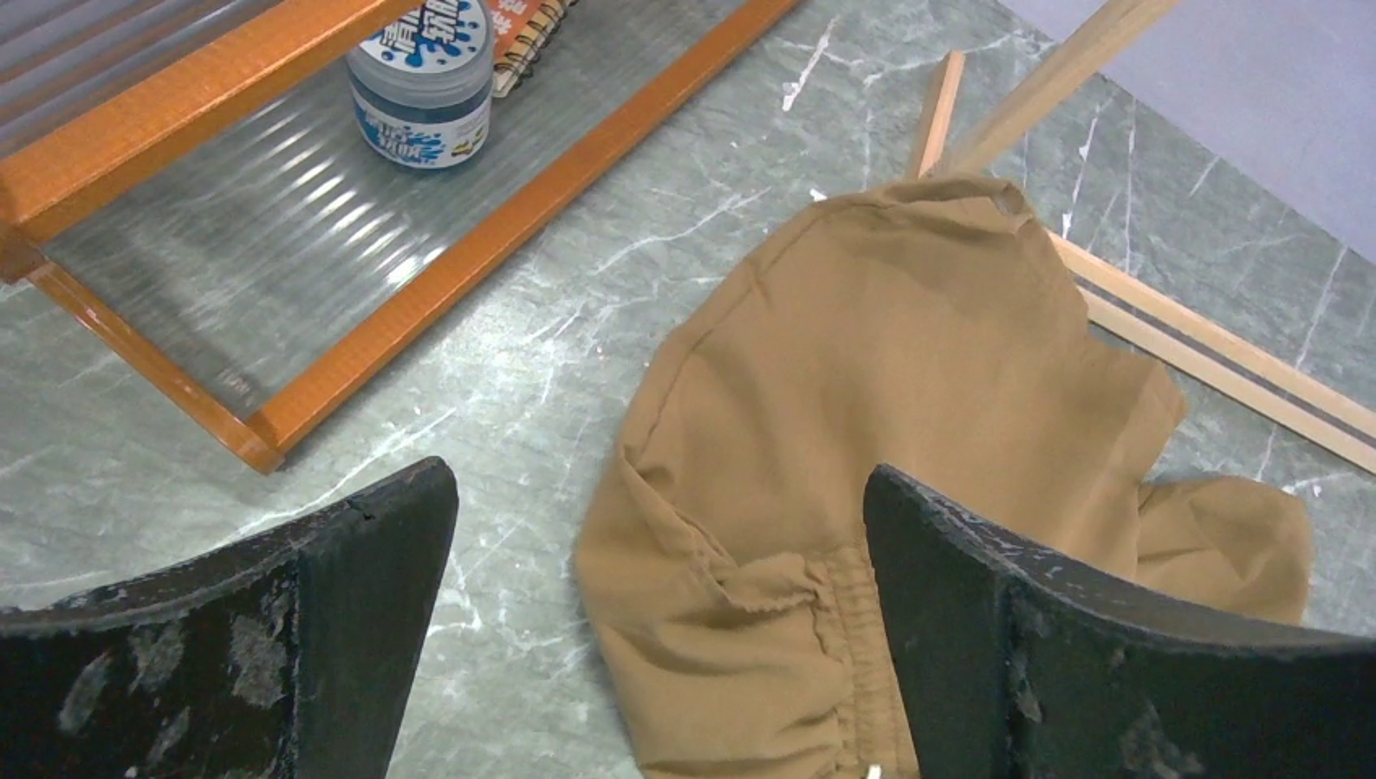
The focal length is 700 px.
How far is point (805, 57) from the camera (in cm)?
47.8
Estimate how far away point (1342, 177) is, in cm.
57.2
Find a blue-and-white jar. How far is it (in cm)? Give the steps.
Position in the image: (422, 64)
Opposite edges: (351, 84), (490, 84)
Apparent size = 490 − 351 = 139 px
Real size ≈ 6.0 cm
Distance from the camera = focal length × real size ÷ apparent size = 700 × 6.0 ÷ 139 = 30.2 cm
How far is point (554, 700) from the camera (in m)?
0.321
